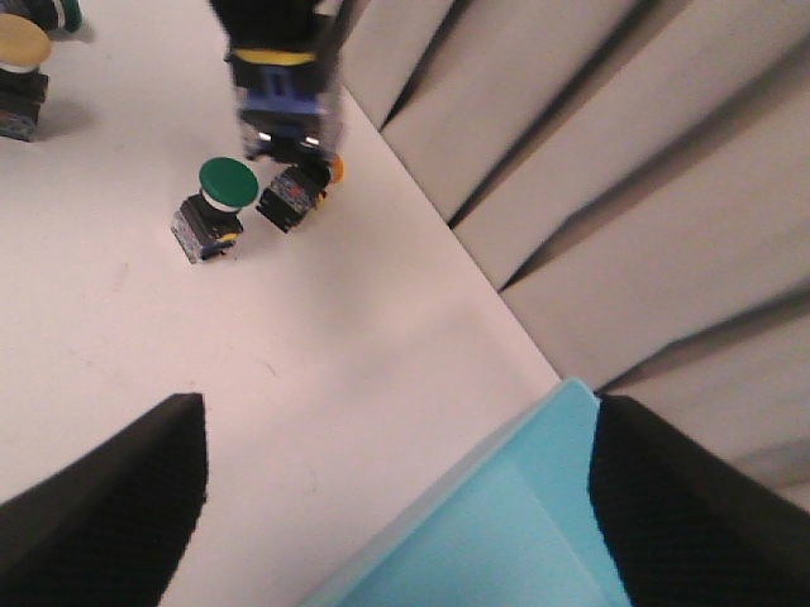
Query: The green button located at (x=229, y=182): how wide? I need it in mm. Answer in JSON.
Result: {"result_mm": 37}
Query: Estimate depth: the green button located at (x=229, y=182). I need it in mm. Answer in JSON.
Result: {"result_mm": 406}
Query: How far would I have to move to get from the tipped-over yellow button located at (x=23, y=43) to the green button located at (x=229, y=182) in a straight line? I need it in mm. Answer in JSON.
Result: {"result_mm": 140}
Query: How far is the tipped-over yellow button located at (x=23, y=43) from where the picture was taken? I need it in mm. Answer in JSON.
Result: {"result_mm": 371}
